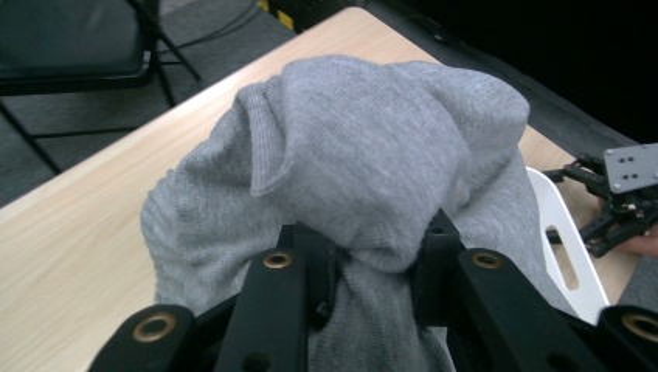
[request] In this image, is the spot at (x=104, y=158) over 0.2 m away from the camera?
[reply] yes
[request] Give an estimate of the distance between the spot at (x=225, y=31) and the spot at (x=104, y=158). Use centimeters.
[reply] 127 cm
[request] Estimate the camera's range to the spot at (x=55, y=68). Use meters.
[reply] 0.80 m
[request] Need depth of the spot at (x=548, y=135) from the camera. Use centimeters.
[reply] 136 cm
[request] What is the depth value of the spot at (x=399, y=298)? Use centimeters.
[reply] 8 cm
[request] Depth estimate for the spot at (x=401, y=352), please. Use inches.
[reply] 3 in
